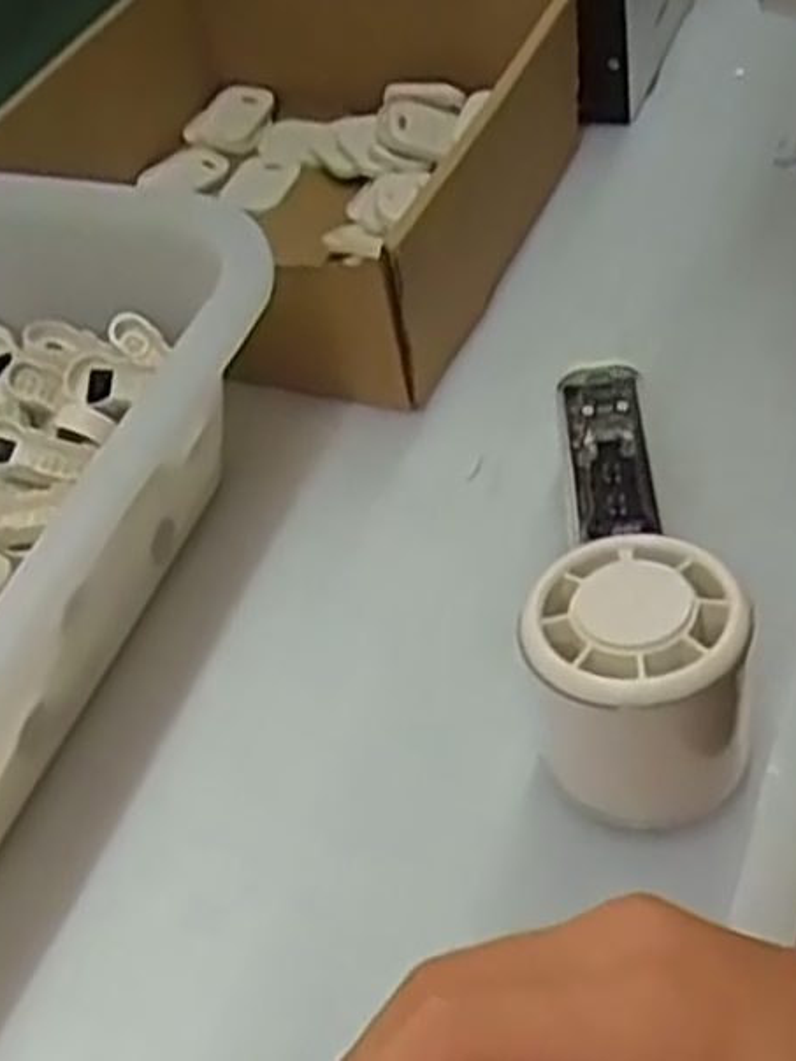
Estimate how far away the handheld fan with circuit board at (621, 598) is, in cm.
38.0
